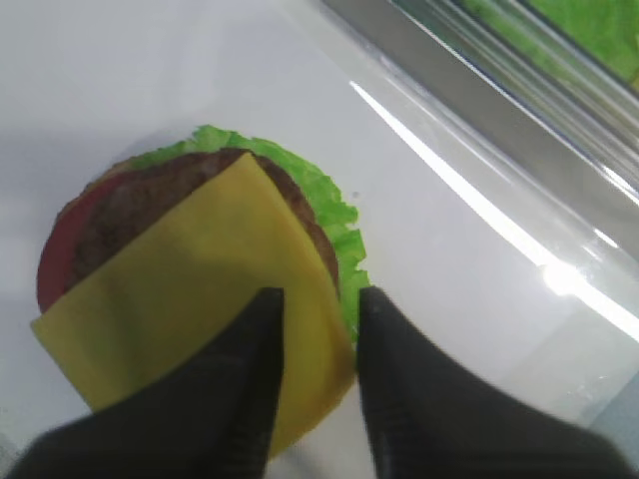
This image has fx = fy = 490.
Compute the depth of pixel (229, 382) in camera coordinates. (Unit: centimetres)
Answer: Approx. 7 centimetres
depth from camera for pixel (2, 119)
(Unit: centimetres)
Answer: Approx. 21 centimetres
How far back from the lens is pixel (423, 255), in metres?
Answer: Approx. 0.20 metres
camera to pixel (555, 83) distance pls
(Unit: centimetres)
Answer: Approx. 16 centimetres
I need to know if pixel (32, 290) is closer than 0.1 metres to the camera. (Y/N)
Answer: N
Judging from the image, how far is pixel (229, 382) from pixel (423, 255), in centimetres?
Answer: Approx. 14 centimetres
